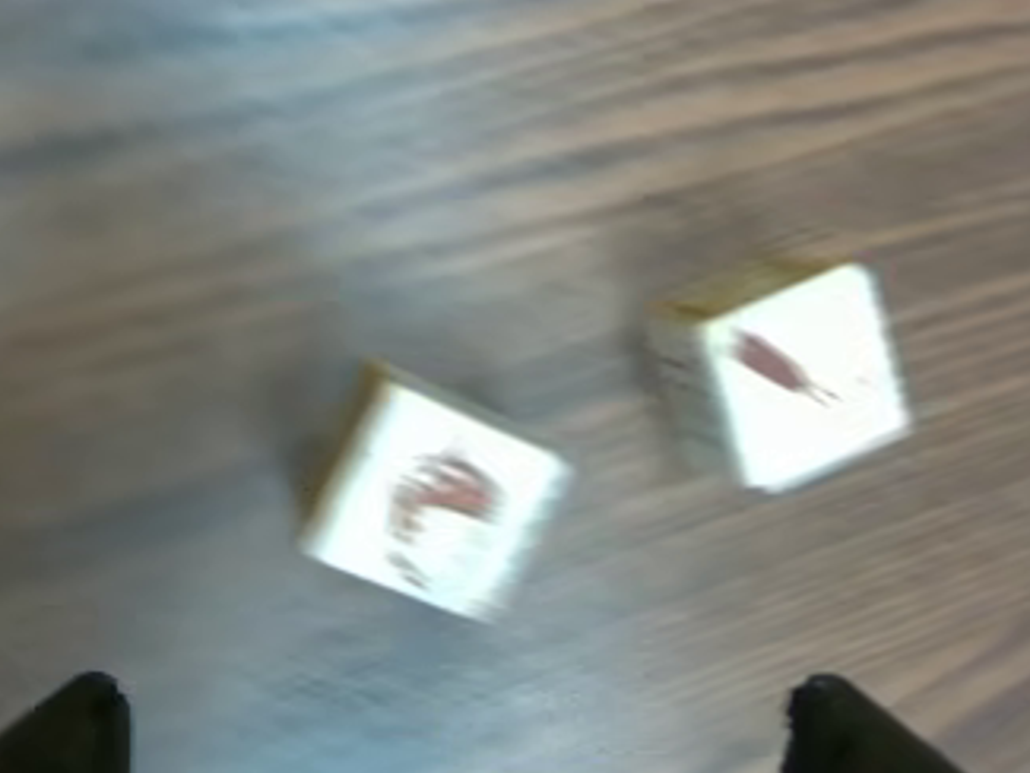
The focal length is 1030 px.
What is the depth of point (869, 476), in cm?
21.0
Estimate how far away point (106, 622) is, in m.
0.179
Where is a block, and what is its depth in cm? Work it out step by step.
Position in the image: (435, 495)
Endpoints: (337, 456), (534, 543)
Apparent size = √((534 - 337)² + (543 - 456)²) = 215 px
Actual size ≈ 3.4 cm
Distance from the camera = focal length · actual size / apparent size = 1030 · 3.4 / 215 = 16.3 cm
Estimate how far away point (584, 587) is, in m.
0.199
